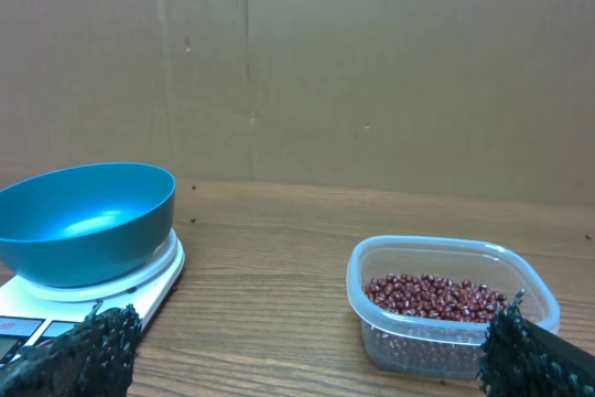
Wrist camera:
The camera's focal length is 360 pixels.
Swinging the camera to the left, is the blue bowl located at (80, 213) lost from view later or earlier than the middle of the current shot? Later.
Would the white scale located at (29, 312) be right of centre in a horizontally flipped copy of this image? Yes.
